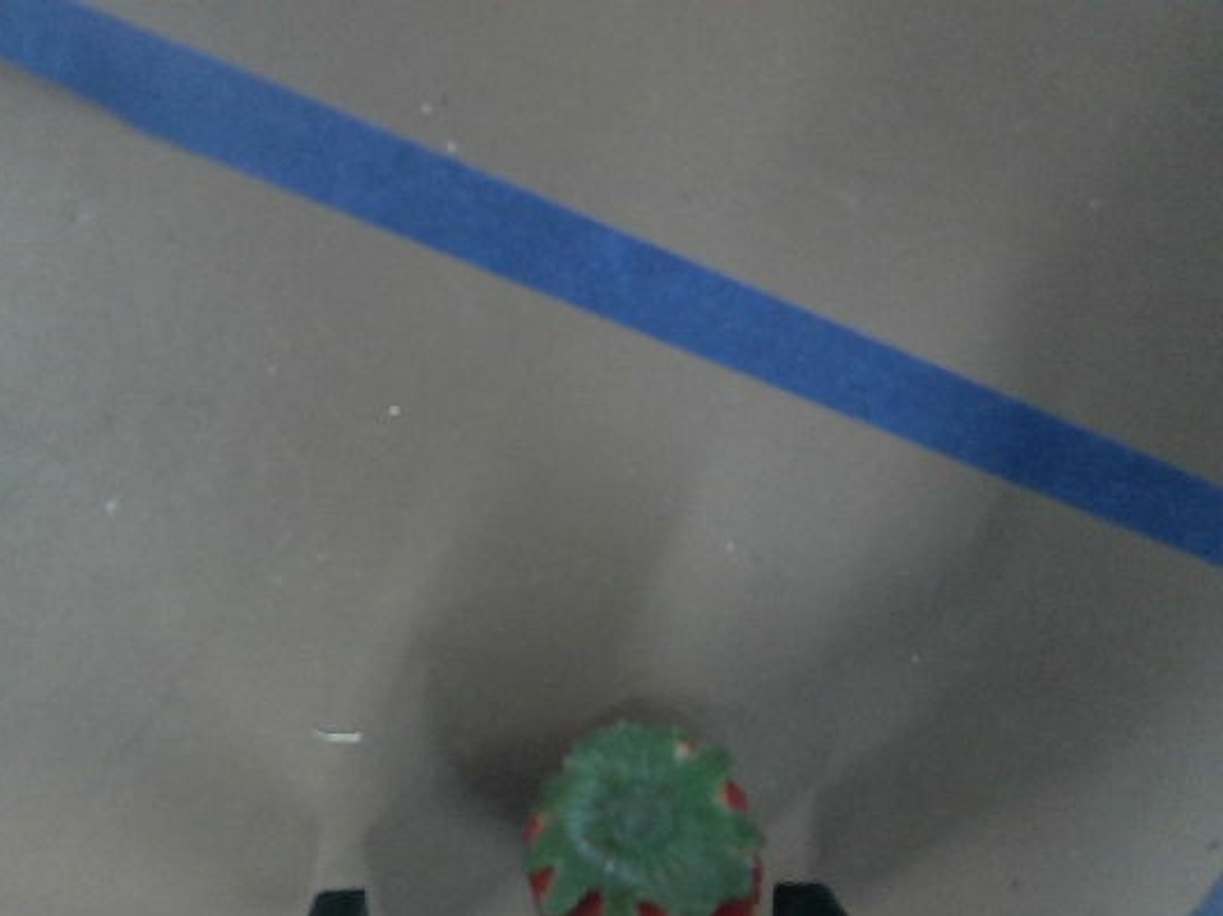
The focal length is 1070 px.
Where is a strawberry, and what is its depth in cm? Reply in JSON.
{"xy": [640, 836], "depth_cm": 13.9}
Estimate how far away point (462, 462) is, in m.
0.136
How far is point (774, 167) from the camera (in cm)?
12.6
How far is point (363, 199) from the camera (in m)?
0.123
